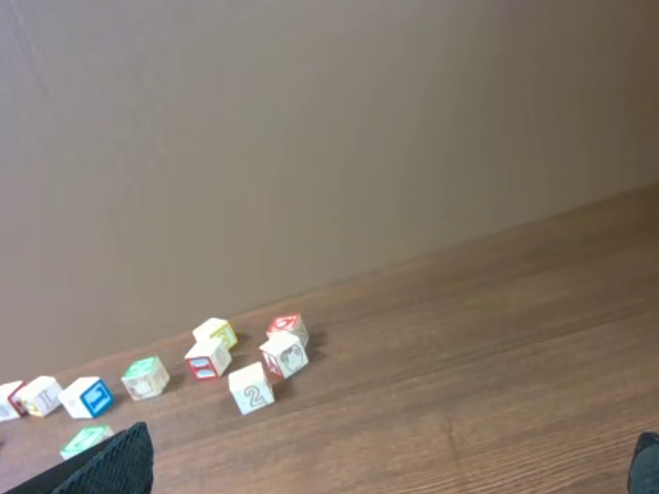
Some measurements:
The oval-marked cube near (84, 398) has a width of 2 in.
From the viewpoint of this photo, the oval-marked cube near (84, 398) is 19 in away.
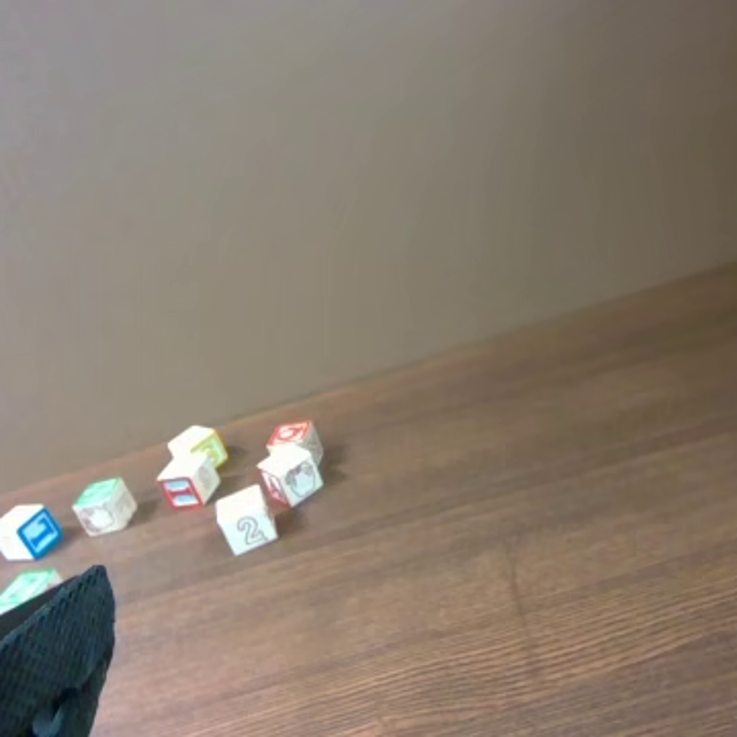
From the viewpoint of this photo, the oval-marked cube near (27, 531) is 20 in away.
